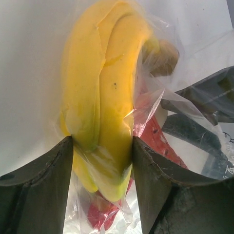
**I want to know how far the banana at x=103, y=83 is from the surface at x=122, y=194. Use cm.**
about 8.2 cm

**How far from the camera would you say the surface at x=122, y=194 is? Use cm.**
about 14.0 cm

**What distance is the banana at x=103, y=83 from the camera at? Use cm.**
about 11.4 cm

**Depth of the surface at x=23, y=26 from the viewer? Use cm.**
about 14.5 cm

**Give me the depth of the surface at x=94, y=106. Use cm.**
about 11.5 cm

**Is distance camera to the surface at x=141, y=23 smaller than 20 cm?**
yes

